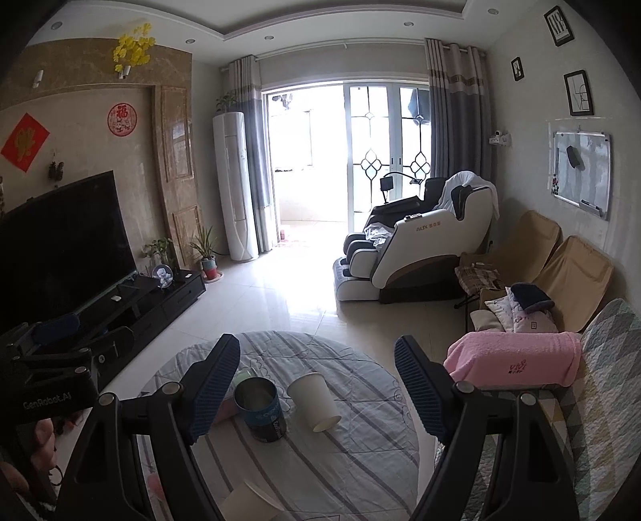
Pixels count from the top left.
(1) Give a pixel on the massage chair, and its distance along the optical axis in centimeters.
Solution: (417,248), 161 centimeters
(2) Locate any table and estimate the distance from the camera (centimeters).
Solution: (361,461), 29 centimeters
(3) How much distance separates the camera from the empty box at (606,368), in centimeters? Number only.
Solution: Not in the image.
(4) Find a white cup and give the pixel.
Solution: (315,401)
